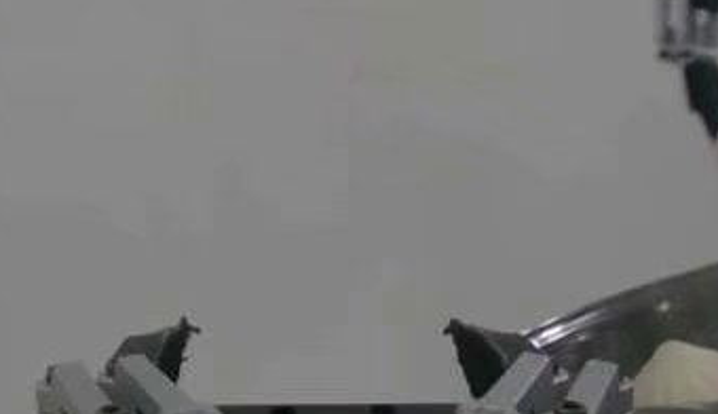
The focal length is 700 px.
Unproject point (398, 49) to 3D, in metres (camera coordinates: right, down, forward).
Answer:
(0.036, -0.153, 0.680)

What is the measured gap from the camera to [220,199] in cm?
61.0

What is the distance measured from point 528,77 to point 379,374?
331mm

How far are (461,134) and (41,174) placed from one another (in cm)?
39.1

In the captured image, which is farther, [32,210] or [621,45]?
[621,45]

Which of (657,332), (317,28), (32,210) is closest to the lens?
(657,332)

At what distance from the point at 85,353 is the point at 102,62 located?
0.251m

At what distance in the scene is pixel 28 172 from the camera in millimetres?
560

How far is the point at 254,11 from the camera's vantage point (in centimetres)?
64.0

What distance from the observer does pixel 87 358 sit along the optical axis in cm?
55.9

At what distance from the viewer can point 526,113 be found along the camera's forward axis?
716 mm

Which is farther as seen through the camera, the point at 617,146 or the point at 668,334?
the point at 617,146

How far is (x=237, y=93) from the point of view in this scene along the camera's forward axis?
0.626 metres

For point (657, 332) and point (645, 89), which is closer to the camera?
point (657, 332)

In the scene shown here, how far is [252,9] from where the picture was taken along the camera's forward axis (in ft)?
2.096

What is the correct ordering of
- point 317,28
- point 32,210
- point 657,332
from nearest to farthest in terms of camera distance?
point 657,332 < point 32,210 < point 317,28

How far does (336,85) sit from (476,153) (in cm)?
15.3

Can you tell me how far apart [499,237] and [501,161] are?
75mm

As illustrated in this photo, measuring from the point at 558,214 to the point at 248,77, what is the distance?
332 mm

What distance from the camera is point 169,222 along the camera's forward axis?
0.594 meters

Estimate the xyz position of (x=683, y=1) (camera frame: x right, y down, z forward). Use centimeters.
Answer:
(18.3, -11.8, 41.4)

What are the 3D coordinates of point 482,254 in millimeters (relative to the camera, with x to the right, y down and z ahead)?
(115, 45, 686)

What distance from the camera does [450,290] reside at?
67.2cm
